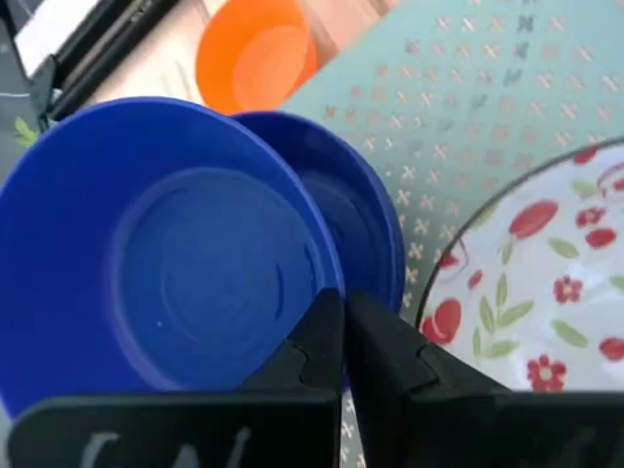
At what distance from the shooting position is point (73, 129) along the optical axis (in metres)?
0.124

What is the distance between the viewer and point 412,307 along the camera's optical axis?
7.26 inches

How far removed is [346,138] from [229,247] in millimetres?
89

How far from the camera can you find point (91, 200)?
14.5 centimetres

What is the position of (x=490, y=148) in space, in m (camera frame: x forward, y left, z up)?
(0.174, -0.074, 0.035)

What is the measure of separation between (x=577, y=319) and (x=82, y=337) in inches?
6.49

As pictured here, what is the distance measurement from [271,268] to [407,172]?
0.273 feet

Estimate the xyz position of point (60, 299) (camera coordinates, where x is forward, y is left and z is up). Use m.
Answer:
(0.149, 0.090, -0.024)

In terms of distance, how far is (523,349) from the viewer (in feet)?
0.411

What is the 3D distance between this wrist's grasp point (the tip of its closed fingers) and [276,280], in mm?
39

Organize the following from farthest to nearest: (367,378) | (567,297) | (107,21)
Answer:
(107,21)
(567,297)
(367,378)

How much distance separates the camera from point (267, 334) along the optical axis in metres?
0.143

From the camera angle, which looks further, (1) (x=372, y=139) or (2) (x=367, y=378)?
(1) (x=372, y=139)

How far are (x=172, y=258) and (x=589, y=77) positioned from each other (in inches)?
6.74

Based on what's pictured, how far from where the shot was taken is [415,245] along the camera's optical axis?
18.6 cm

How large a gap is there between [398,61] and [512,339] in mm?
132

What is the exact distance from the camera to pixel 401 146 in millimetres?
191

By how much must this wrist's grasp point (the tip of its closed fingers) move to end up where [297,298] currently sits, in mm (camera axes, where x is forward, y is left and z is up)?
(30, 14, -1)

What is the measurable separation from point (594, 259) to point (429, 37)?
0.121 m

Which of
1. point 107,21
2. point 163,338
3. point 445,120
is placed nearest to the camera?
point 163,338

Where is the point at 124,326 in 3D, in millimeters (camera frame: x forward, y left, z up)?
(160, 72, -36)

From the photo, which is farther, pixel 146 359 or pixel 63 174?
pixel 146 359

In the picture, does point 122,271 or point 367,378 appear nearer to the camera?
point 367,378

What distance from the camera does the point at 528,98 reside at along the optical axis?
16.9 cm

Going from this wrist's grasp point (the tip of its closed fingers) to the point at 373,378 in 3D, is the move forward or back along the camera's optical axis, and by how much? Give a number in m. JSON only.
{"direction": "back", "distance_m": 0.036}

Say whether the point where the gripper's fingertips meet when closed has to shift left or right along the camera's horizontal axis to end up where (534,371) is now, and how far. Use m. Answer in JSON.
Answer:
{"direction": "right", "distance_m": 0.058}

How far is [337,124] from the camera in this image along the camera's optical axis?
0.679 feet
